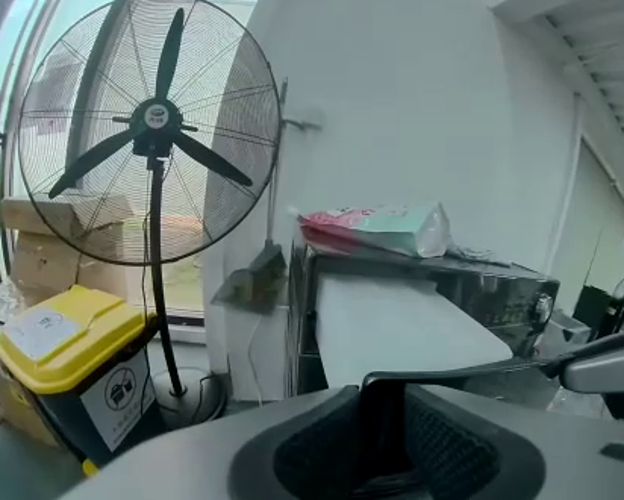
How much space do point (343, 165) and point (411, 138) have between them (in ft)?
1.163

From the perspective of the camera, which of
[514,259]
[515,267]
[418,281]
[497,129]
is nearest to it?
[418,281]

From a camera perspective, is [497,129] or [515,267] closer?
[515,267]

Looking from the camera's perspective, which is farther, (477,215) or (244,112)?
(477,215)

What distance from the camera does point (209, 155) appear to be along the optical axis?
0.688 meters

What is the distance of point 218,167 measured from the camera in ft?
2.342

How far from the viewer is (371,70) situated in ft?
2.844

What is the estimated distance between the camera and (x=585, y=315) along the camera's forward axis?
50.96 inches

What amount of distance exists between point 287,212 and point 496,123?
4.136 feet

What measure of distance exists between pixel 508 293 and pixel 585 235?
2842mm

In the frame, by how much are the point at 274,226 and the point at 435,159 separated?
32.15 inches

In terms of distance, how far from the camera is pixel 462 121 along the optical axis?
95.2 cm

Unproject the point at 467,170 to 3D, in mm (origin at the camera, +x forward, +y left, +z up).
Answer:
(1016, -795, 454)

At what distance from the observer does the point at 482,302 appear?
0.289 meters

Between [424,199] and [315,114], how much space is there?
63.0cm

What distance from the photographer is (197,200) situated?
73.6 centimetres

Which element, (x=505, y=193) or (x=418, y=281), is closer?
(x=418, y=281)

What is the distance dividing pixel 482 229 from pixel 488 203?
0.160 m

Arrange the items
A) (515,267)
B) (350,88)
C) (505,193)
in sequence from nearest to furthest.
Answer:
1. (515,267)
2. (350,88)
3. (505,193)

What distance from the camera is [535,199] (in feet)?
3.679

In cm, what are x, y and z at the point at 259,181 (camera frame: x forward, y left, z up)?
(79.1, 18.0, 23.2)

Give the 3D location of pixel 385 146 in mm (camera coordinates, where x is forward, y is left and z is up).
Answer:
(951, -305, 471)

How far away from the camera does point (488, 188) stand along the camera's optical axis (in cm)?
105.3
